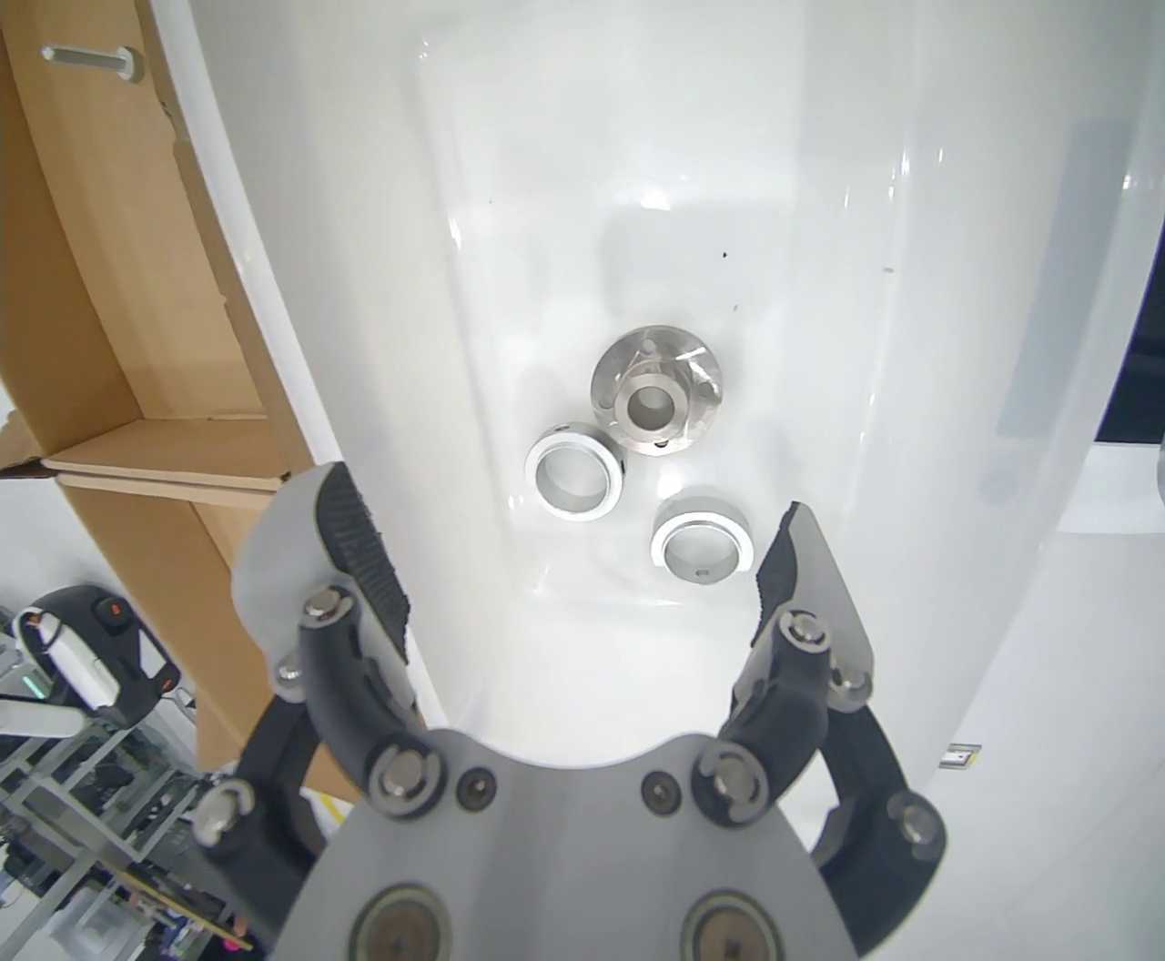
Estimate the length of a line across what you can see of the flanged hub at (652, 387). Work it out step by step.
True size ≈ 5.3 cm
Edge pixels: (600, 361), (713, 417)
Size in pixels = √((713 − 600)² + (417 − 361)²) = 126 px
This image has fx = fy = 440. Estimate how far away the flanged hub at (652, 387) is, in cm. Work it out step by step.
Distance = focal length × true size / size in pixels = 440 × 5.3 / 126 = 18.5 cm
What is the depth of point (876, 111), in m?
0.131
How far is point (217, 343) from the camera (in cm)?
24.4
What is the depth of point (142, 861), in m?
2.598
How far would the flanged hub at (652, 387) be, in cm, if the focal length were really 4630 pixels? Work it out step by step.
Distance = focal length × true size / size in pixels = 4630 × 5.3 / 126 = 194.8 cm
